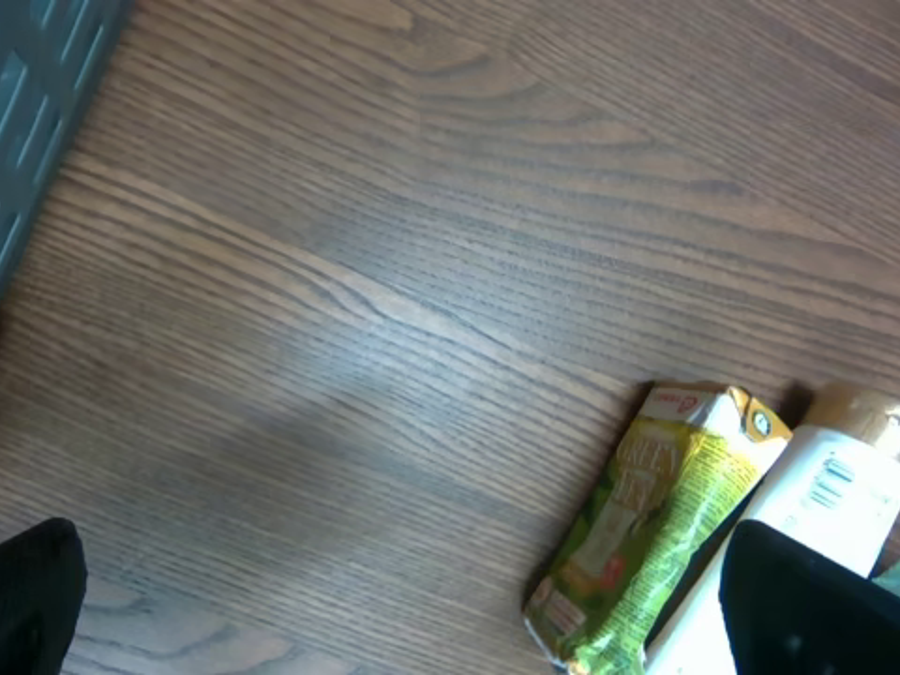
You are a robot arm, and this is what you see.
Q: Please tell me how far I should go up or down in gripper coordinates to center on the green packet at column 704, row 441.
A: down 7.2 centimeters
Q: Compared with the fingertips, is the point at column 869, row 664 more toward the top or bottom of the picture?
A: bottom
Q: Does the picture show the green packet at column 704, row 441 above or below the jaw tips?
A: above
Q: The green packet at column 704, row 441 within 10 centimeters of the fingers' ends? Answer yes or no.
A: no
